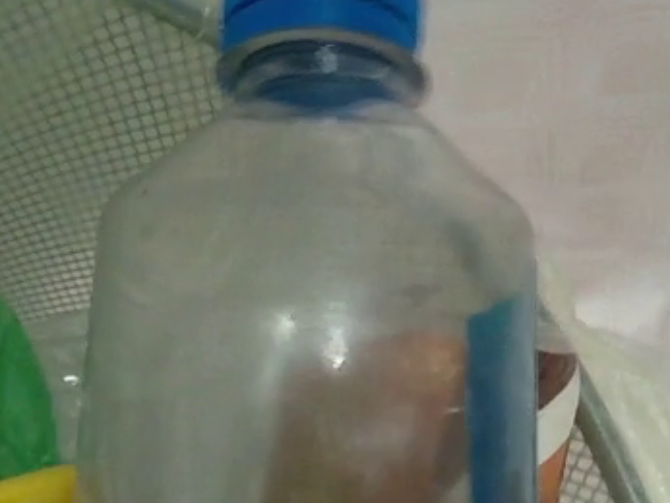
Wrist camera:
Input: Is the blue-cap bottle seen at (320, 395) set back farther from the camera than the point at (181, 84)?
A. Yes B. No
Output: B. No
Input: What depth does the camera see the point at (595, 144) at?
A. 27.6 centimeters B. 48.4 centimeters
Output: A. 27.6 centimeters
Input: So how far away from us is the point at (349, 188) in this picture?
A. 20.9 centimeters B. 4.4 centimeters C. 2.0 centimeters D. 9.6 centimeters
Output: D. 9.6 centimeters
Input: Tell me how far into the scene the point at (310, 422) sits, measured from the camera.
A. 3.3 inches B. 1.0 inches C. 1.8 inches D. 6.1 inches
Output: A. 3.3 inches
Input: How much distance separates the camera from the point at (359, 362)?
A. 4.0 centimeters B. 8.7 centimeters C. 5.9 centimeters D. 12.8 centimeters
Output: B. 8.7 centimeters
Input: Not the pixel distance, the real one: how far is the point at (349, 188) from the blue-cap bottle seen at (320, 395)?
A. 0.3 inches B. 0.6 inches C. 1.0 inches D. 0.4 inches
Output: C. 1.0 inches
